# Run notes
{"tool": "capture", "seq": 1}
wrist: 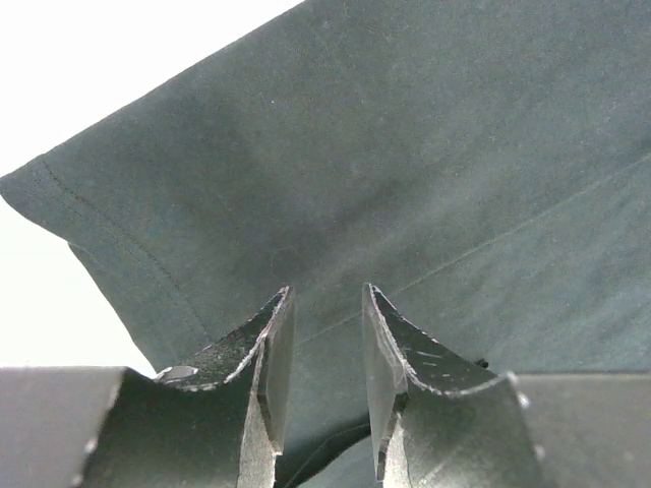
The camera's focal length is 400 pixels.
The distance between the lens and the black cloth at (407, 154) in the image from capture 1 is 6.8 inches.
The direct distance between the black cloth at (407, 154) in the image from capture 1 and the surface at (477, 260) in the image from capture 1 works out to 2.5 inches.
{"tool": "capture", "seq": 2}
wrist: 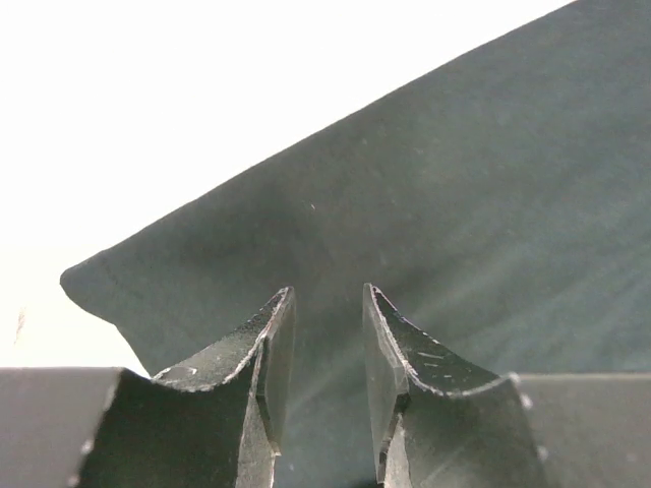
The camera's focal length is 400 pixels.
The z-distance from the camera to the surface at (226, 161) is 6.4 inches.
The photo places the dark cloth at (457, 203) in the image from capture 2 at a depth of 7.0 inches.
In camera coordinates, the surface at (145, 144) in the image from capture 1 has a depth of 6.3 inches.
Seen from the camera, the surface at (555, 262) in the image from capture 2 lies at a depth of 7.7 inches.
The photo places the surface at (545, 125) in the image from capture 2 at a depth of 6.7 inches.
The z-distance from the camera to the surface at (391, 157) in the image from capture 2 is 6.6 inches.
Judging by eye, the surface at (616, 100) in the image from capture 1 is 6.8 inches from the camera.
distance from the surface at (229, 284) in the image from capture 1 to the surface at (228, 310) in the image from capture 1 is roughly 0.6 inches
